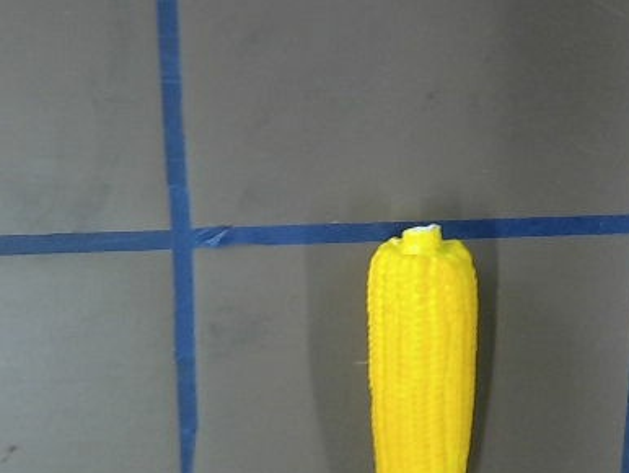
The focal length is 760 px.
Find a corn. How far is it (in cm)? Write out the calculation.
Location: (422, 297)
Edges: (372, 405), (473, 405)
Span in pixels = 473 - 372 = 101 px
Real span ≈ 4.7 cm
Distance from the camera = focal length · real span / span in pixels = 760 · 4.7 / 101 = 35.4 cm
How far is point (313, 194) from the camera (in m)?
0.37
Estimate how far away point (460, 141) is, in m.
0.36
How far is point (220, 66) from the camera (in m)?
0.35
